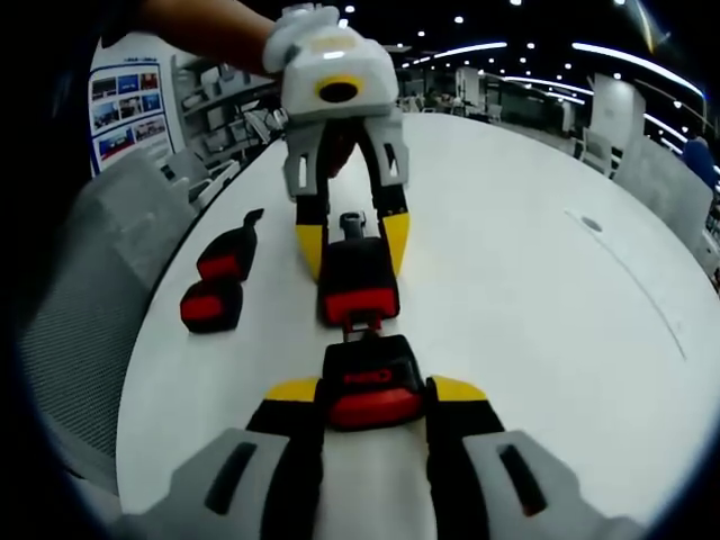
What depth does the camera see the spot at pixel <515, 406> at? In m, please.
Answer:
~0.104 meters
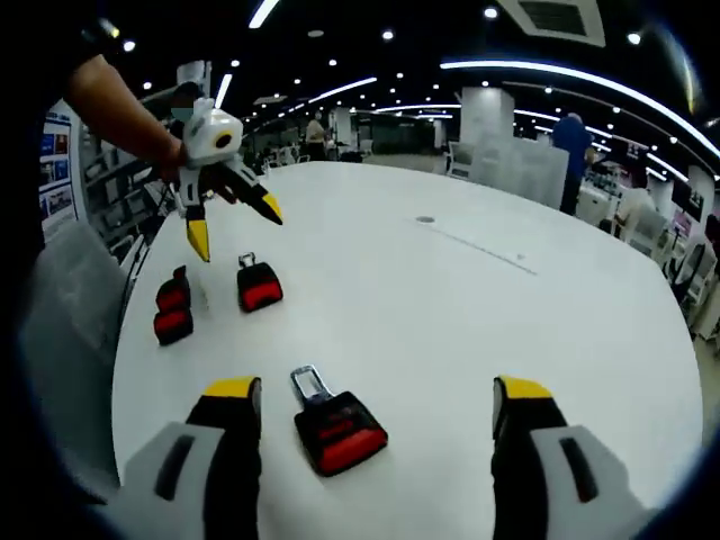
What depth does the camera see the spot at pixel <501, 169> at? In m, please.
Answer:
~0.857 meters
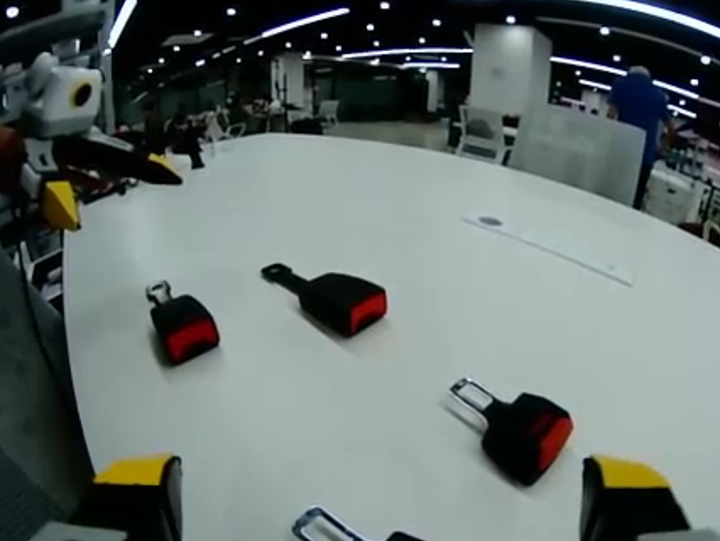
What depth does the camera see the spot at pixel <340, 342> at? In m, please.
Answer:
~0.291 meters
